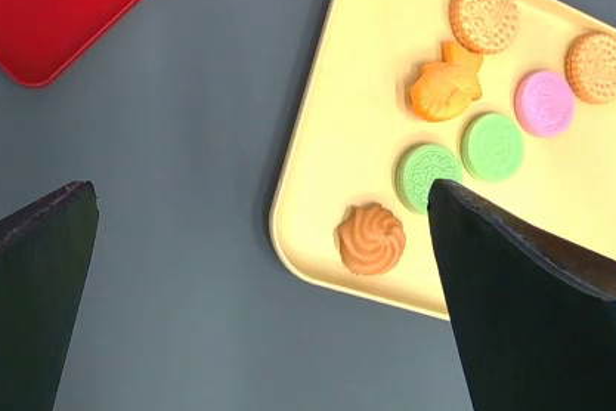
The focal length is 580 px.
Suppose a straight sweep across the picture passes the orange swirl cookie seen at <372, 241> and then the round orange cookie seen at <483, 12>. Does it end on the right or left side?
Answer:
Right
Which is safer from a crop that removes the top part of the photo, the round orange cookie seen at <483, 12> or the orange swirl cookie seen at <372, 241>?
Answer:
The orange swirl cookie
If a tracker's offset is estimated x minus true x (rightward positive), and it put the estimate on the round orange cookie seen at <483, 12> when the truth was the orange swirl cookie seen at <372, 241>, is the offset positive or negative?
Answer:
Positive
